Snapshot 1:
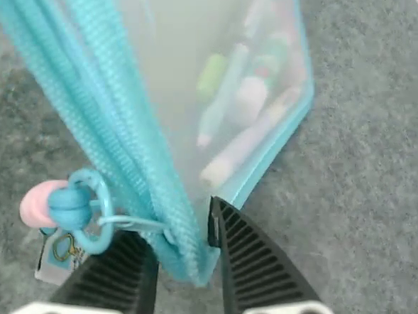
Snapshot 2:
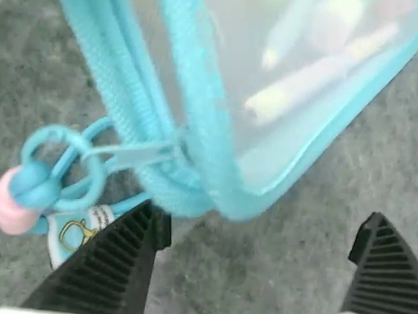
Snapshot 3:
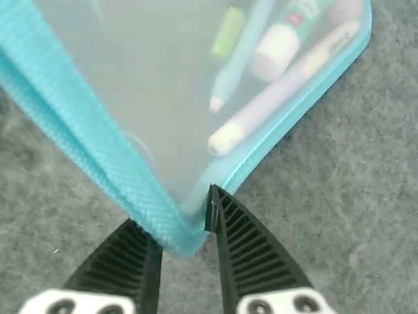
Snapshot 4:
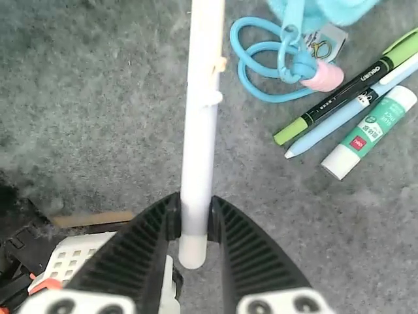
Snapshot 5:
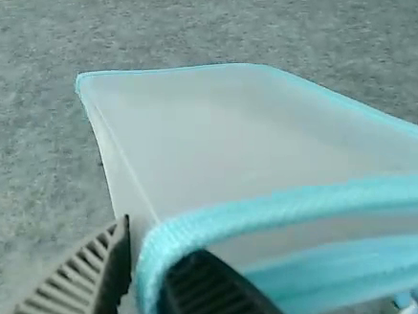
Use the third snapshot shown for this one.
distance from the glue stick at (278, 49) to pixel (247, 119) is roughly 0.046 meters
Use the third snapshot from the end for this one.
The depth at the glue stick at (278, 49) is 0.175 meters.
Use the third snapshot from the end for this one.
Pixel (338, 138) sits 0.205 meters from the camera.
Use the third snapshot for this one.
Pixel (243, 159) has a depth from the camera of 0.164 meters.
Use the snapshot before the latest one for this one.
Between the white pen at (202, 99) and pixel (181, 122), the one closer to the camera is the white pen at (202, 99).
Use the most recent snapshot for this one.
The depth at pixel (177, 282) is 0.101 meters.
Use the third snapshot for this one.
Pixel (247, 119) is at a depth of 0.170 meters.
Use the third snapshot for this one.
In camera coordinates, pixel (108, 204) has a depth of 0.168 meters.
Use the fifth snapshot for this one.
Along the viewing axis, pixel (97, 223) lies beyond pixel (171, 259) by 0.127 meters.
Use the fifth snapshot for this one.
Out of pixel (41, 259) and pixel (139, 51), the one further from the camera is pixel (139, 51).
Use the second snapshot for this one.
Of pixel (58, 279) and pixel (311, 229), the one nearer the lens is pixel (58, 279).
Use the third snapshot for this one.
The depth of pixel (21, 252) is 0.158 meters.
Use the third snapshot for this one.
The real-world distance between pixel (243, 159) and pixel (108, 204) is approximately 0.081 meters.
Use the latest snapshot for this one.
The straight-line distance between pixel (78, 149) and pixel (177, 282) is 0.186 meters.
